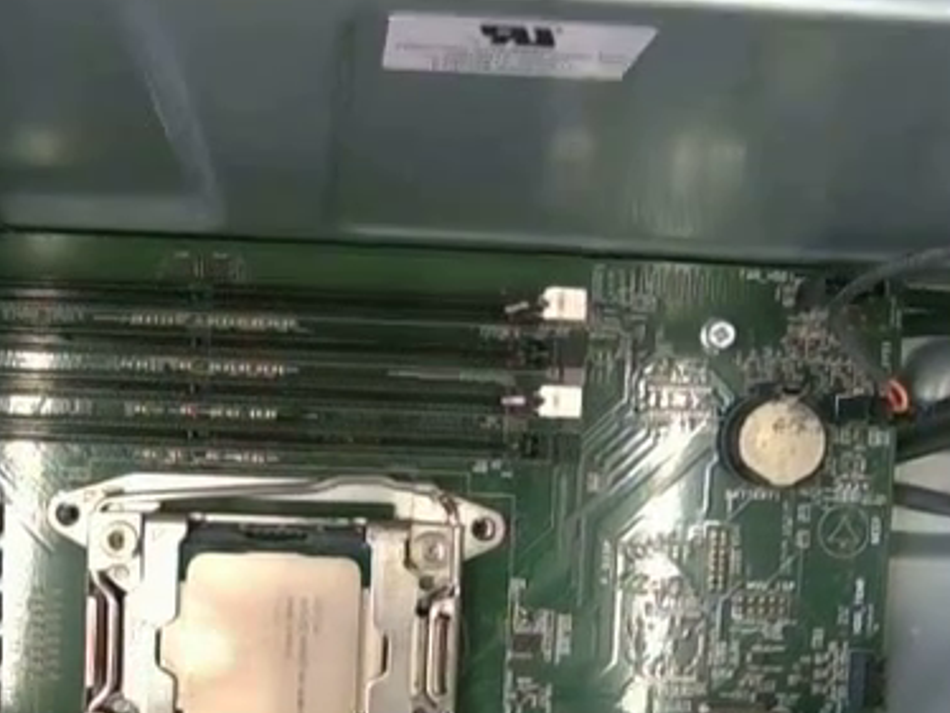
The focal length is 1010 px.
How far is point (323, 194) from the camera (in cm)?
18.9
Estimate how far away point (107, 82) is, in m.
0.139
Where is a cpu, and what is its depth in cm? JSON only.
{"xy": [267, 653], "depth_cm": 22.5}
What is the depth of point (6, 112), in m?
0.155
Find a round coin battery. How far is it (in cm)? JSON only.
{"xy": [776, 442], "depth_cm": 22.9}
